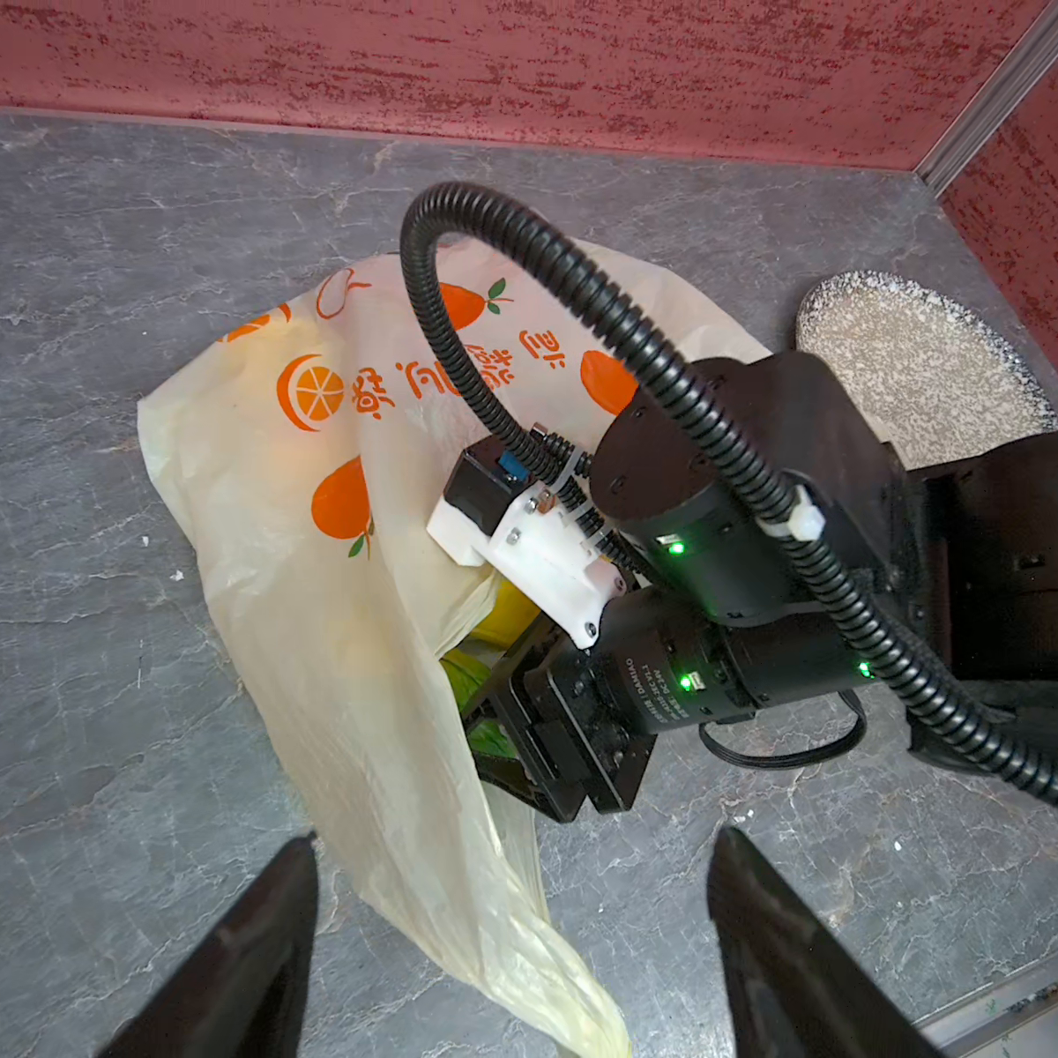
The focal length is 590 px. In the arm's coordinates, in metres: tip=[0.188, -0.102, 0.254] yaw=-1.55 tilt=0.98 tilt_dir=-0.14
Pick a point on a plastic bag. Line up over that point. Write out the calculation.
Plastic bag: pixel (315, 550)
Spot straight below the gripper: (409, 863)
Offset right in the picture ≈ -0.057 m
Offset up in the picture ≈ 0.115 m
Picture right, in the arm's axes = (cos(yaw), sin(yaw)) = (cos(-1.55), sin(-1.55)) = (0.021, -1.000)
Picture up, in the arm's axes = (-sin(yaw), cos(yaw)) = (1.000, 0.021)
Move = offset right × picture right + offset up × picture up = -0.057 × (0.021, -1.000) + 0.115 × (1.000, 0.021) = (0.114, 0.059) m
Target = tip + move = (0.188, -0.102) + (0.114, 0.059) = (0.302, -0.043) m
Distance to move = √(0.114² + 0.059²) = 0.128 m
Lined up before moving (within 0.02 m)? 0.128 ≥ 0.02, so no
